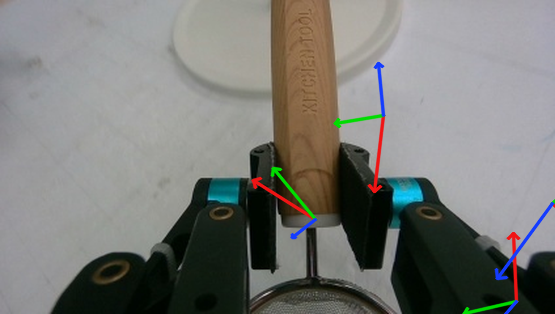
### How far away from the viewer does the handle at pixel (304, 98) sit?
approximately 10 cm

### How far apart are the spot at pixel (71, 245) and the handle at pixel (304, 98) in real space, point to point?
approximately 18 cm

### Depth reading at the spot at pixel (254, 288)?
approximately 15 cm

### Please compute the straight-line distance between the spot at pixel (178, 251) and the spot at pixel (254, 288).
approximately 10 cm

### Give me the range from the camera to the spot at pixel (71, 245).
approximately 18 cm

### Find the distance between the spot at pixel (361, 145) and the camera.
approximately 18 cm

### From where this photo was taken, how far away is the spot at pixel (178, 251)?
approximately 7 cm

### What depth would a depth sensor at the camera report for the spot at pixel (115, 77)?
approximately 26 cm

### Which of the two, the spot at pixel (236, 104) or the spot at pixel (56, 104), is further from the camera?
the spot at pixel (56, 104)

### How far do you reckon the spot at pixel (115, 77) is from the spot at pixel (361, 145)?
approximately 23 cm

